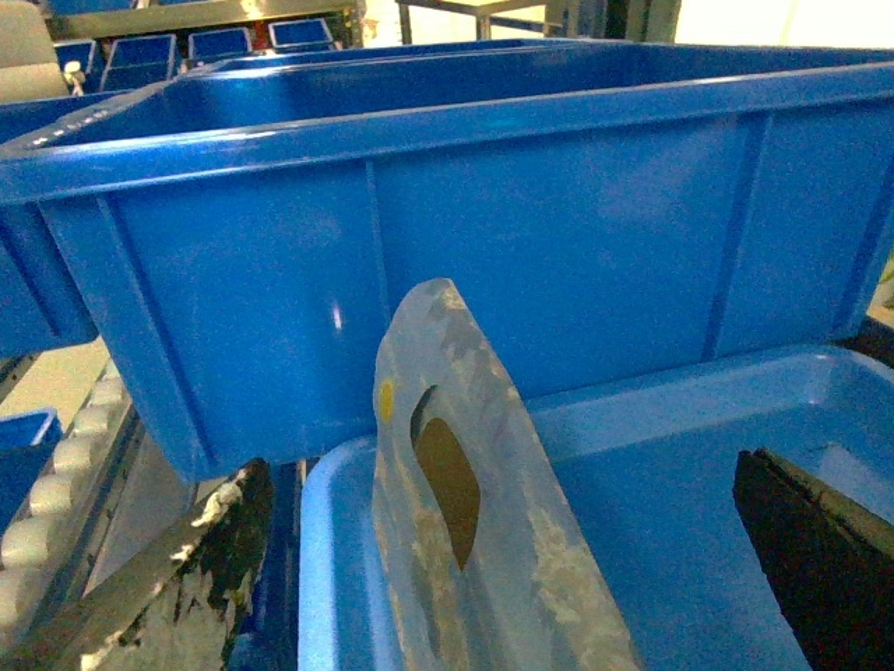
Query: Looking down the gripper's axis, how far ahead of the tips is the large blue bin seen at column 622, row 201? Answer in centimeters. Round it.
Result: 20
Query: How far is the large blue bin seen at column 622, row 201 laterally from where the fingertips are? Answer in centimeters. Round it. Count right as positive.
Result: +7
